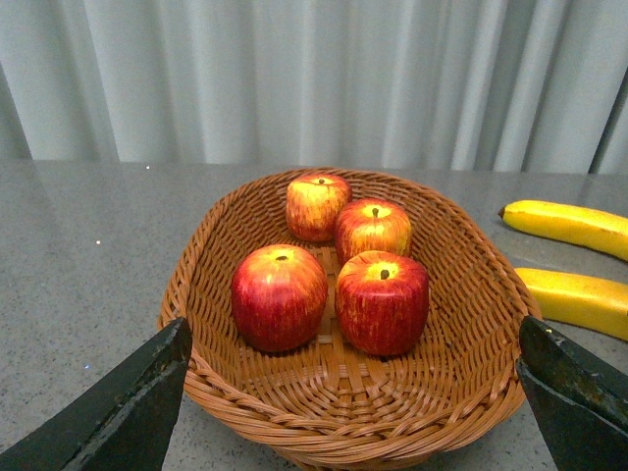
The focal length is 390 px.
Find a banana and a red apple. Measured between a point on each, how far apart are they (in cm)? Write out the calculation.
Banana: pixel (592, 303), depth ~ 31.3 cm
Red apple: pixel (315, 196), depth ~ 37.8 cm
Difference across the image ~ 24.2 cm
Depth difference = 37.8 - 31.3 = 6.5 cm
Straight-line distance = sqrt(difference across the image**2 + depth difference**2) = sqrt(24.2**2 + 6.5**2) = 25.1 cm
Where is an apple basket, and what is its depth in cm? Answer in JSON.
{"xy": [332, 406], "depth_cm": 23.8}
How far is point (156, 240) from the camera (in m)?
0.441
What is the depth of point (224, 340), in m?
0.270
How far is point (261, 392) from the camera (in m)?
0.246
